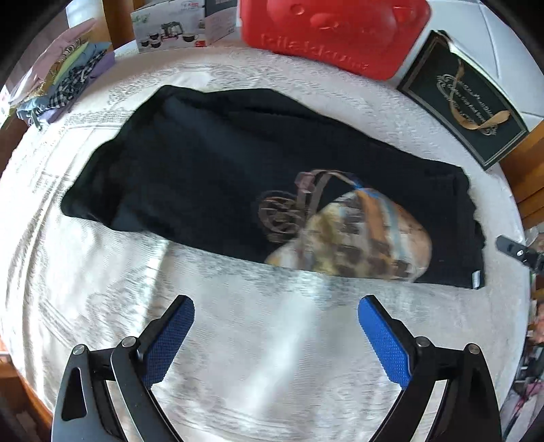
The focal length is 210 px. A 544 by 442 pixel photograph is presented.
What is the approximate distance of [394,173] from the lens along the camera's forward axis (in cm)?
19.5

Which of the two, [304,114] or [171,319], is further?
[304,114]

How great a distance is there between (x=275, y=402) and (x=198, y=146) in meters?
0.247

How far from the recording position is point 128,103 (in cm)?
22.4

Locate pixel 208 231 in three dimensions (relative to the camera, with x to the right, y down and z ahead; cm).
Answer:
(-5.4, -0.4, 16.2)

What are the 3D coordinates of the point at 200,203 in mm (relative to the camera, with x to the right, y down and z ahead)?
(-63, -27, 166)

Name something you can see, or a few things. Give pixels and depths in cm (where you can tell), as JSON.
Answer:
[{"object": "red plastic case", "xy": [333, 30]}, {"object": "printed carton", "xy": [169, 27]}, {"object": "black T-shirt", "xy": [211, 177], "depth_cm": 17.5}, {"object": "gold ribbon", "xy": [468, 123]}, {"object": "white lace tablecloth", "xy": [237, 340]}]

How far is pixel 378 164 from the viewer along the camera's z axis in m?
0.196

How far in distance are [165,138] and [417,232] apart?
0.271 metres

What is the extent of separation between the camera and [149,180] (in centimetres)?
16.7

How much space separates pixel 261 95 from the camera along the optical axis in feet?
0.651

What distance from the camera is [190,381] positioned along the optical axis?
5.33 inches

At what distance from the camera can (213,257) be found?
172 mm

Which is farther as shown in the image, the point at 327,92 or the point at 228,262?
the point at 327,92

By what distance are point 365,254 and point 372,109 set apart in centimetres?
26.4

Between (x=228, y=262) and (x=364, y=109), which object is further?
(x=364, y=109)

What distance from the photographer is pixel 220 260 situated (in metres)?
0.172

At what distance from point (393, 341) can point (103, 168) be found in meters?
0.278
